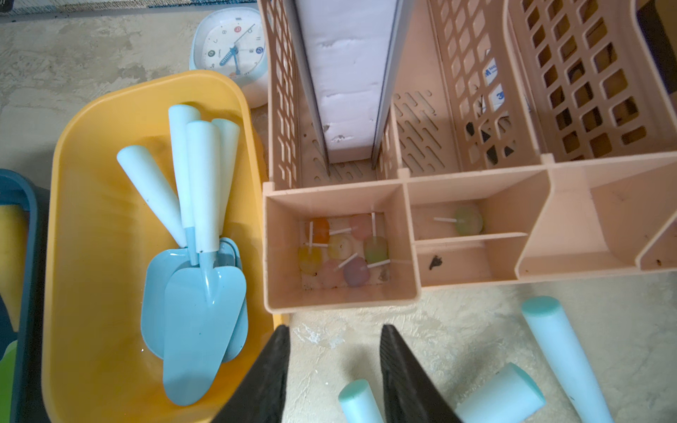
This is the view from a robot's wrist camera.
Question: Give me the depth of the small white clock at (235,48). (in m) No need to be exact. Tell me briefly.
Answer: I'd estimate 0.25 metres.

Question: Compute the x-y correction (tool frame, no approach) needed to point the gripper at the small white clock at (235,48). (in m) No need to be exact. Tell me briefly.
Answer: Just 0.11 metres left and 0.12 metres up.

